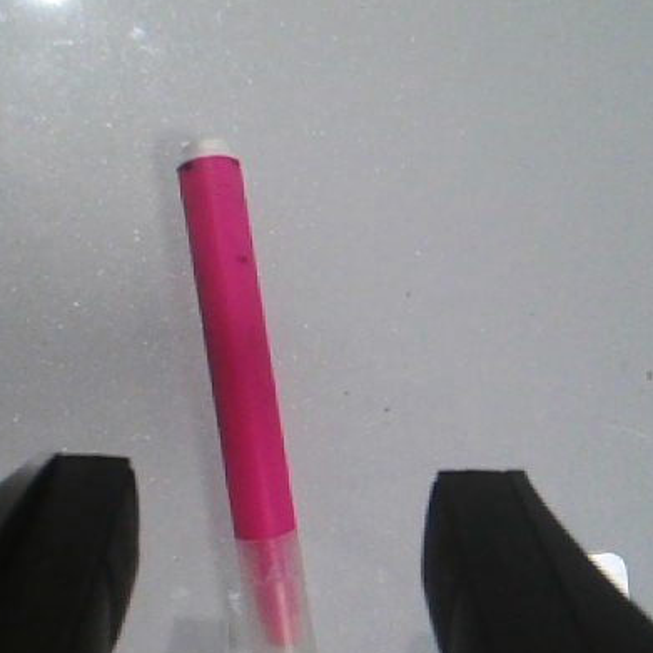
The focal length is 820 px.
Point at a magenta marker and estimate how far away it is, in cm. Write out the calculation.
Pixel: (211, 172)
Edge pixels: (219, 427), (280, 418)
Size in pixels = sqrt((280 - 219)^2 + (427 - 418)^2) = 62 px
Physical size: about 1.5 cm
Distance = focal length * physical size / size in pixels = 820 * 1.5 / 62 = 19.8 cm
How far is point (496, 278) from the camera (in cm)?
21.9
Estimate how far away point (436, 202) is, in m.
0.22
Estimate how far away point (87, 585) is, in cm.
8.8
